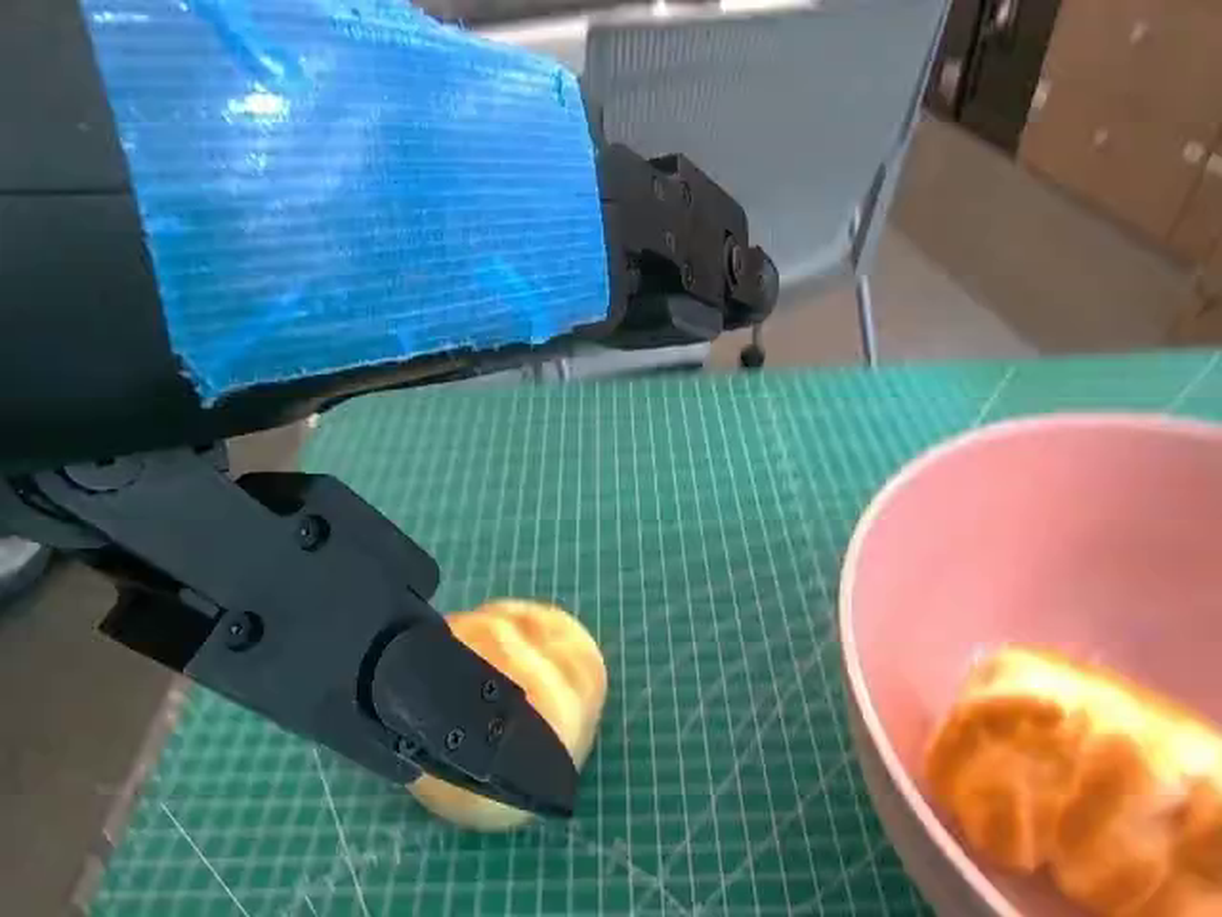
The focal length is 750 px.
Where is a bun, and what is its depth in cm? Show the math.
Pixel: (1072, 772)
Edge pixels: (1052, 876), (1145, 690)
Size in the image = √((1145 − 1052)² + (876 − 690)²) = 208 px
True size ≈ 5.2 cm
Depth = focal length × true size ÷ size in the image = 750 × 5.2 ÷ 208 = 18.8 cm
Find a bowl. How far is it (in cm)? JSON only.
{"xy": [1062, 530], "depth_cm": 27.0}
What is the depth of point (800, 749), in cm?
26.6
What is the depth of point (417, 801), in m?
0.26
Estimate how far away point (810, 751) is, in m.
0.27
